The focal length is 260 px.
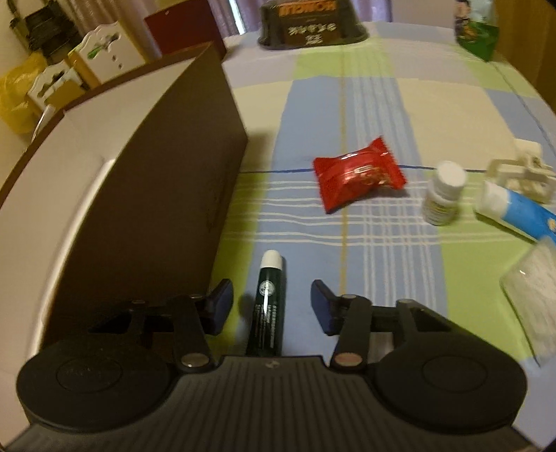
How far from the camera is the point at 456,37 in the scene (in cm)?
31.9

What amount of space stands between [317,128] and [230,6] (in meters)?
1.309

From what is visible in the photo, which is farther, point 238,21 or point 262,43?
point 238,21

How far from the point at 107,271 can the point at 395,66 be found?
1.347 feet

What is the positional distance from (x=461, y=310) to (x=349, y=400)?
0.147 metres

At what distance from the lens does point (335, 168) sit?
0.201 meters

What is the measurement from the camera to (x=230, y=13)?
1.028 meters

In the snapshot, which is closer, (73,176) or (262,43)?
(73,176)

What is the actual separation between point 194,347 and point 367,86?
0.333 metres

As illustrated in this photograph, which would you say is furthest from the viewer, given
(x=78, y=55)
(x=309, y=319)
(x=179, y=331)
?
(x=78, y=55)

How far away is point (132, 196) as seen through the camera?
113 mm

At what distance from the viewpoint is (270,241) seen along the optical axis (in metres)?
0.200

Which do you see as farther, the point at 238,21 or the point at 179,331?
the point at 238,21

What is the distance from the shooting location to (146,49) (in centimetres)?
116.5

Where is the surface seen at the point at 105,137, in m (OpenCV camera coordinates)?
(-0.228, -0.116, 0.277)

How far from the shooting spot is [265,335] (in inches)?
5.85

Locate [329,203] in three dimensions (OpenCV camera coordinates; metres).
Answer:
(0.040, -0.018, 0.200)

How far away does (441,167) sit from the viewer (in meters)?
0.149

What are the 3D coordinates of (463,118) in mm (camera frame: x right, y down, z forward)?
(216, -124, 228)

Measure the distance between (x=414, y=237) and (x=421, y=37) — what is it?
45.3cm

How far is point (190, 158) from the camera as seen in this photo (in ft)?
0.533

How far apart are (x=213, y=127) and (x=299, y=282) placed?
134mm

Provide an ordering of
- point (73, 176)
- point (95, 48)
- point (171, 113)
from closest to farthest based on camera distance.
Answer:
point (171, 113)
point (73, 176)
point (95, 48)
